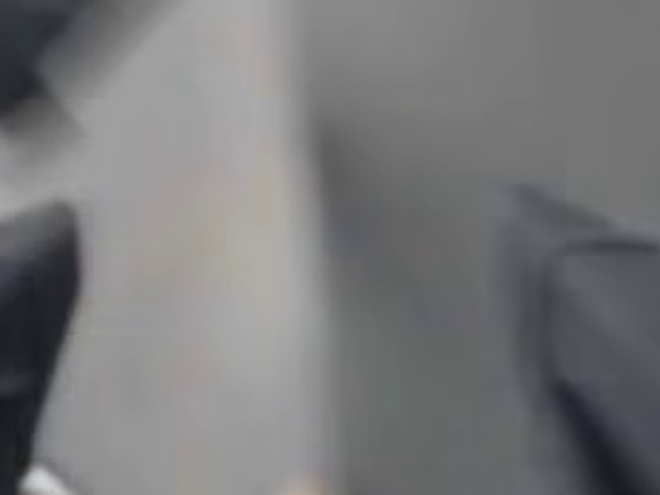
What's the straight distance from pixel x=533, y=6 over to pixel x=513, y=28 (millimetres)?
About 9 millimetres, straight-line.
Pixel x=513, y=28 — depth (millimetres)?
It's 500 millimetres away.
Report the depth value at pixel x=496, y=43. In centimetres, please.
Around 50.5 centimetres.
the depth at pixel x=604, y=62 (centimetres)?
That's 45.8 centimetres.
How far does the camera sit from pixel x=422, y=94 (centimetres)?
I'd estimate 52.5 centimetres.
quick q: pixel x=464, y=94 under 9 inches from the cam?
no
